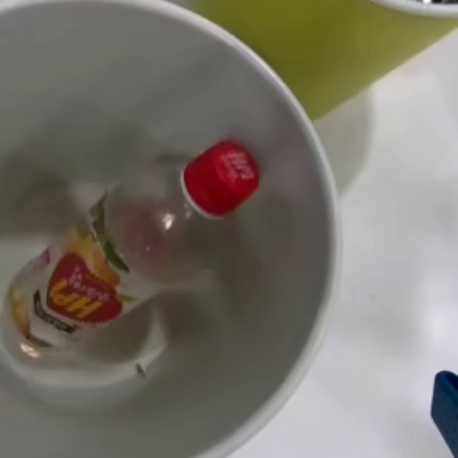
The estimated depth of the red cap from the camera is 303 mm.
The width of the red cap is 37 mm.
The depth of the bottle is 317 mm.
